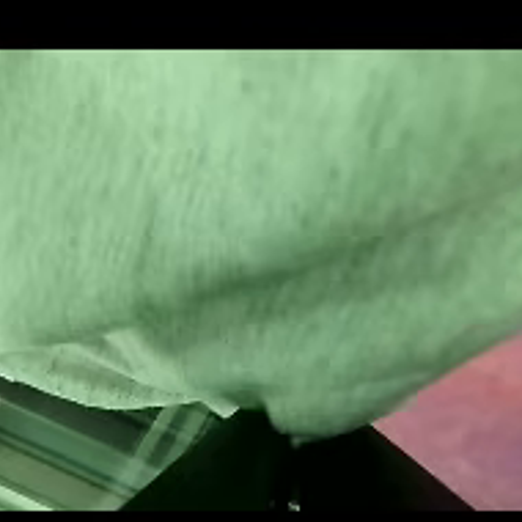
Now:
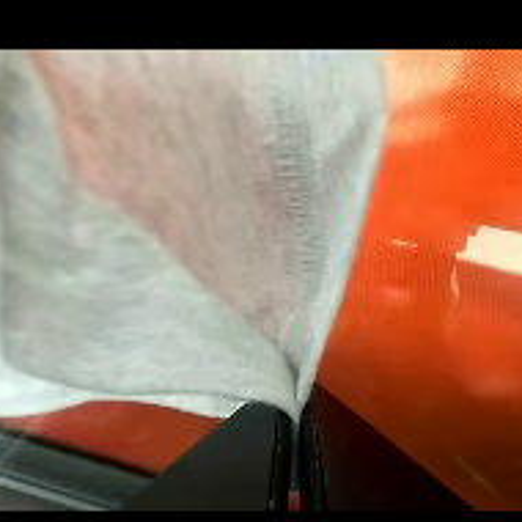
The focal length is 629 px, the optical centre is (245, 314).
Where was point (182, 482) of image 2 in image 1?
on the gripper
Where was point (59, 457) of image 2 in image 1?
out of view
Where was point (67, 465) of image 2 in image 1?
out of view
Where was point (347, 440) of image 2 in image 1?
on the gripper
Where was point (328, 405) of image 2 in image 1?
on the gripper
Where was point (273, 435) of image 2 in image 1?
on the gripper
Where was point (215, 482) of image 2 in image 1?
on the gripper
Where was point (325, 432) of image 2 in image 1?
on the gripper
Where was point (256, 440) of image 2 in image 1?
on the gripper
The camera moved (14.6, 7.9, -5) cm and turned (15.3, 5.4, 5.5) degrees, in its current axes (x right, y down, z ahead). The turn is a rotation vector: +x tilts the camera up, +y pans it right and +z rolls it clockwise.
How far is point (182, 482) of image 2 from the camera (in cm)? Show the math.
In image 1: it moves with the camera, so can't triangulate
Depth: about 11.1 cm
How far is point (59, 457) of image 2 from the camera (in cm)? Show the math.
In image 1: out of view, so can't triangulate
Depth: about 22.1 cm
